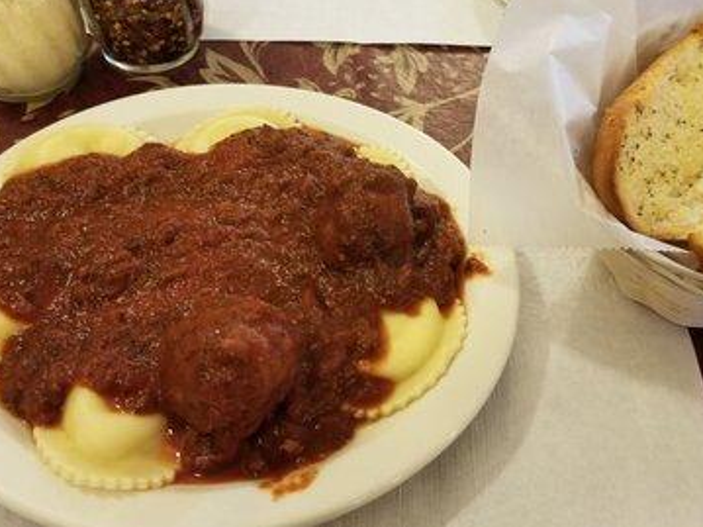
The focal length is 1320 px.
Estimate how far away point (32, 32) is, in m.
0.679
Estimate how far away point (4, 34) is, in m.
0.675
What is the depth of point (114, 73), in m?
0.733
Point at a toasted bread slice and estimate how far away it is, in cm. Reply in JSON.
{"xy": [686, 126], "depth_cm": 62.6}
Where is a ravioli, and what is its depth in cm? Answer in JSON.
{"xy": [106, 445], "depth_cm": 51.9}
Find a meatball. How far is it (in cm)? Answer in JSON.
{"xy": [226, 375], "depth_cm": 50.4}
